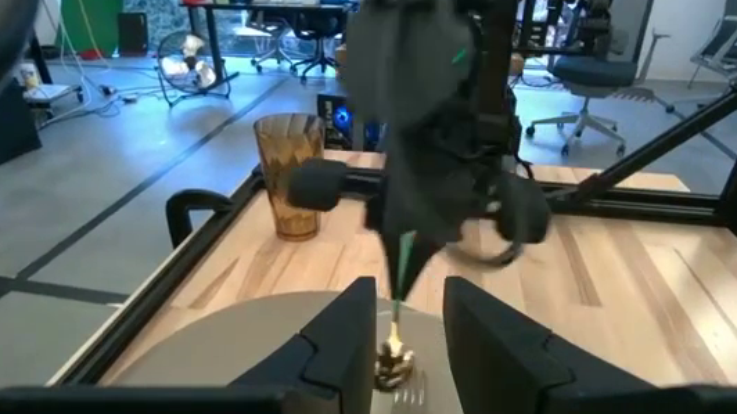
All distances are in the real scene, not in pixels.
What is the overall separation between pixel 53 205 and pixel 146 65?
263.3 centimetres

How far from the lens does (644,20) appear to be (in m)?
2.892

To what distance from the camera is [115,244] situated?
208.6 cm

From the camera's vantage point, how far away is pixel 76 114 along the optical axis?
363.5 cm

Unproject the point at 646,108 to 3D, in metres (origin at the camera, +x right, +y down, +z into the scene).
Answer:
(2.298, -0.812, 3.693)

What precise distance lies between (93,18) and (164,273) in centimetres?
491.2

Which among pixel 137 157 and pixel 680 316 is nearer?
pixel 680 316

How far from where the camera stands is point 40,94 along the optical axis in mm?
3467

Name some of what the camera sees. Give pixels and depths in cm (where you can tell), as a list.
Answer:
- fork (407, 405): 38.0 cm
- spoon (396, 363)

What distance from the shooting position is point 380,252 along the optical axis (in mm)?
599

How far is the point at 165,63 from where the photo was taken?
3.899 metres

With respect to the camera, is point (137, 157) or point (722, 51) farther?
point (722, 51)

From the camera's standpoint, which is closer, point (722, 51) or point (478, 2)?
point (478, 2)

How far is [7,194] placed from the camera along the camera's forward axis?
8.253ft

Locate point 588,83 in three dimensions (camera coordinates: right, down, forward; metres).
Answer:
(1.406, -0.787, 2.871)

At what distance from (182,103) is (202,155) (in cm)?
121.1

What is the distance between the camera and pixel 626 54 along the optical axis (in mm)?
3004

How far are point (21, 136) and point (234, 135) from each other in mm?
1360
